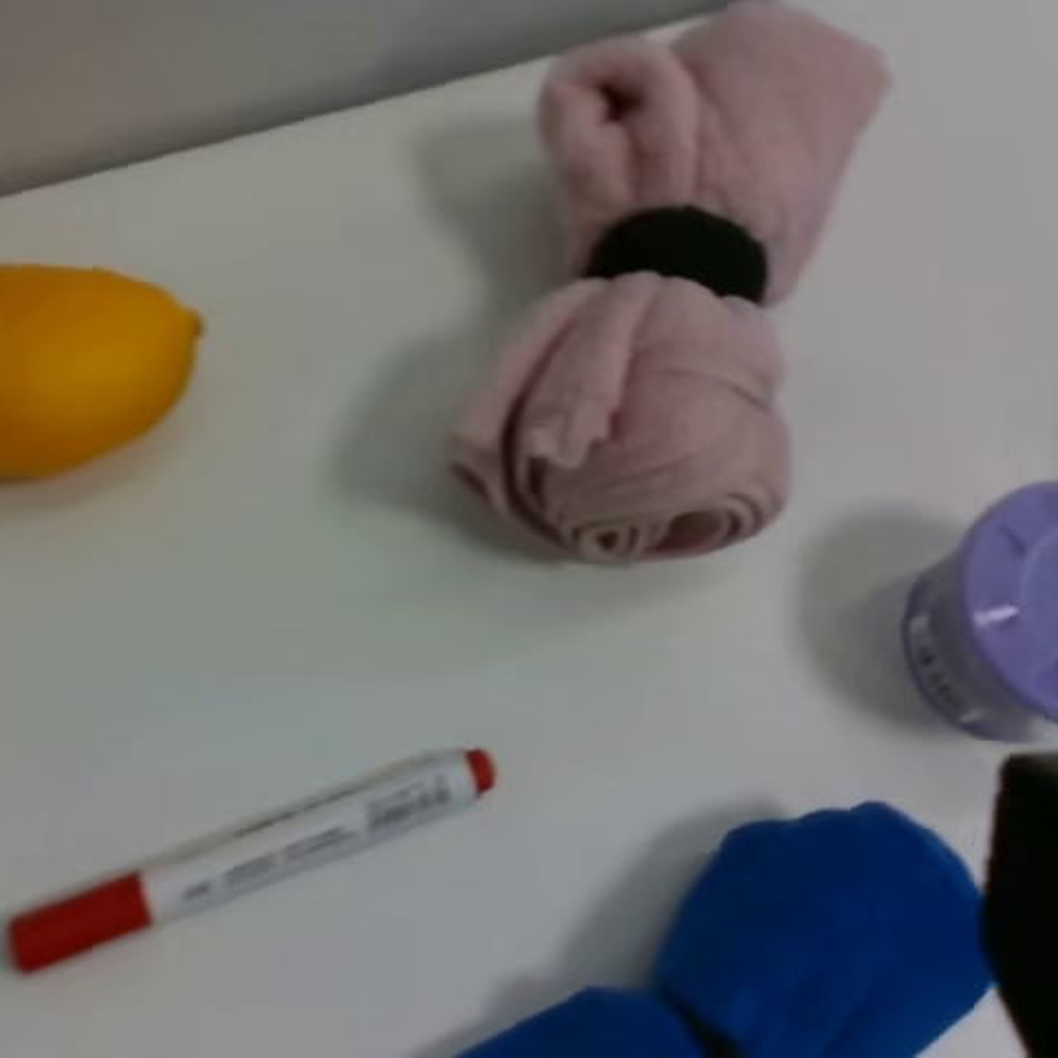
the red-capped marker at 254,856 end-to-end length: 133 millimeters
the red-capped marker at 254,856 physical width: 17 millimeters
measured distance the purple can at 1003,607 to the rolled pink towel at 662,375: 111 millimeters
